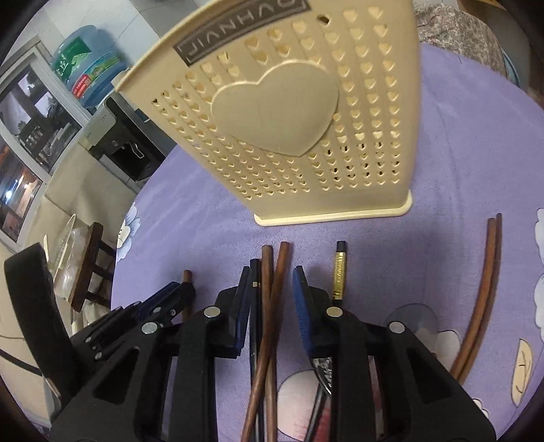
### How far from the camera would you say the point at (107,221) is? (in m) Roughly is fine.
Approximately 0.77 m.

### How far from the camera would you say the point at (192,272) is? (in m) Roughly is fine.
Approximately 0.20 m.

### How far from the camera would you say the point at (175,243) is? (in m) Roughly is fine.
Approximately 0.23 m.

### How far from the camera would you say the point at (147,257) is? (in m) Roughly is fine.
Approximately 0.25 m.

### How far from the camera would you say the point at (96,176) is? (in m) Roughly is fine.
Approximately 0.71 m.

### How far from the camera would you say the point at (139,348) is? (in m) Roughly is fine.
Approximately 0.05 m.

